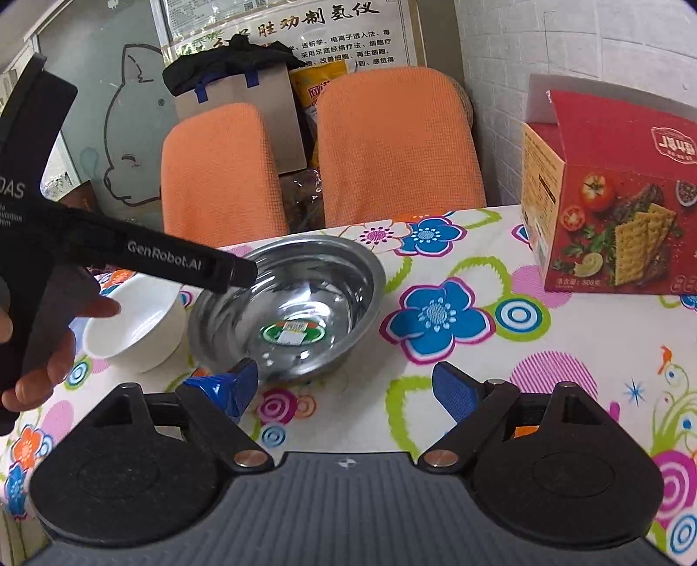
- please estimate depth for the spot at pixel (619, 389)
Measure in centimeters. Round it. Digits only.
= 15
- I need to know which is nearer the camera, the spot at pixel (360, 193) or the spot at pixel (226, 332).
= spot at pixel (226, 332)
- Where along the depth axis is the spot at pixel (478, 281), counting from the camera in centimeters? Round it. Digits only.
= 26
